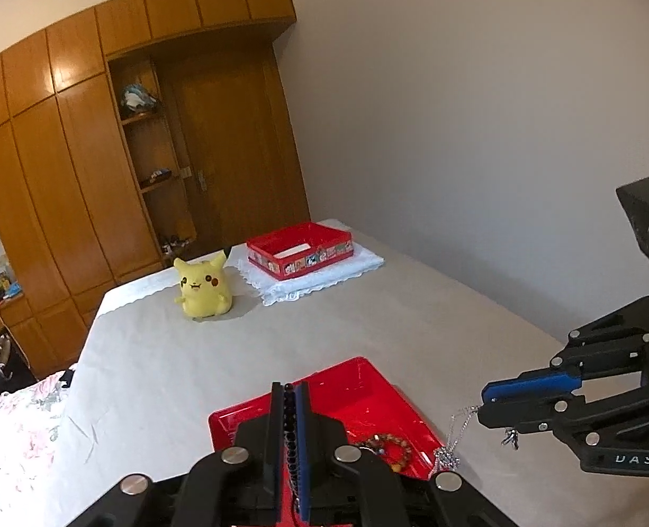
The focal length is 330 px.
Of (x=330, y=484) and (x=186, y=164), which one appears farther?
(x=186, y=164)

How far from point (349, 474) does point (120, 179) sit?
2192 mm

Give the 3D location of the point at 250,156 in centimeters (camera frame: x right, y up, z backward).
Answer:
(-61.2, 93.8, -265.4)

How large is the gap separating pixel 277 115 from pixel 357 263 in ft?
7.345

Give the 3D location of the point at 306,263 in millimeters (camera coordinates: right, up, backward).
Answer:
(-48, -1, -861)

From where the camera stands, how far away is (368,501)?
2.20 inches

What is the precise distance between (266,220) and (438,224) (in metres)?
1.770

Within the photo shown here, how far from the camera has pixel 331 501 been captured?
6.0 centimetres

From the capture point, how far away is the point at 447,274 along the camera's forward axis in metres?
1.552

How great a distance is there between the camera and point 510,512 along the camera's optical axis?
25.4cm

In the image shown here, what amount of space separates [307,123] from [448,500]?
102.90 inches

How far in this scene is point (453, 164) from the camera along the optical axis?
127.7 cm

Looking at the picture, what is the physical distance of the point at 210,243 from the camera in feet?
8.667

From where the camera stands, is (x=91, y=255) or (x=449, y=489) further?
(x=91, y=255)

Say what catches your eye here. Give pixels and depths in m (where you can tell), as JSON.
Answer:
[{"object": "silver chain necklace", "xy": [453, 437]}, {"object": "yellow Pikachu plush", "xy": [203, 289], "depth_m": 0.709}, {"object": "red open tray", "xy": [344, 389], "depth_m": 0.479}, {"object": "black bead necklace", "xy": [289, 445]}]

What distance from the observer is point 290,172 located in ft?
9.380

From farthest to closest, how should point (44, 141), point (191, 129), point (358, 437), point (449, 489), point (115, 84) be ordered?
point (191, 129) > point (115, 84) > point (44, 141) > point (358, 437) > point (449, 489)

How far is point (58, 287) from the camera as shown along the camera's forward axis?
1.690 m
